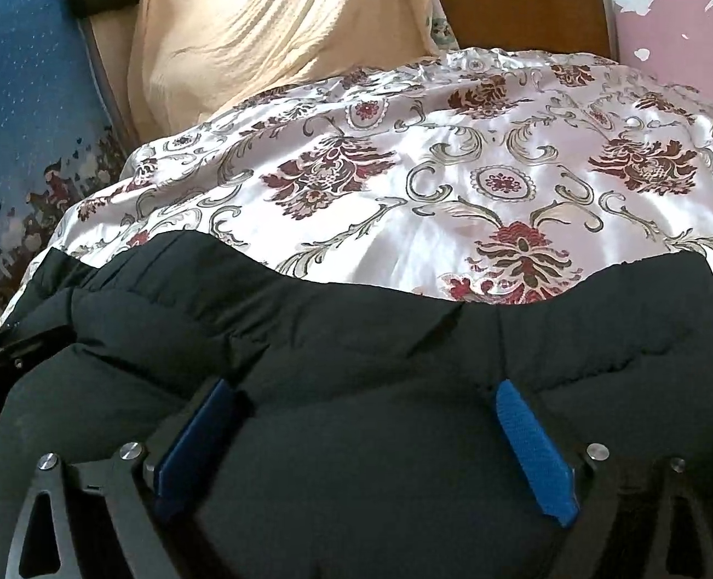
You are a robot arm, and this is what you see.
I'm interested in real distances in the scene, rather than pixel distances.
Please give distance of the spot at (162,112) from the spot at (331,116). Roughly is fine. 89 centimeters
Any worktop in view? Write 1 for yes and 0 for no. 0
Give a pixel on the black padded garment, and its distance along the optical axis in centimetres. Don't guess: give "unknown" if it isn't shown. (361,355), 12 centimeters
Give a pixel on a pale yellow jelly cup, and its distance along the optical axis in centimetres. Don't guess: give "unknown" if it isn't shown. unknown
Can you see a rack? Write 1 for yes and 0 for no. 0
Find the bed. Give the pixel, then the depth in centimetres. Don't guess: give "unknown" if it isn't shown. (498,164), 31 centimeters
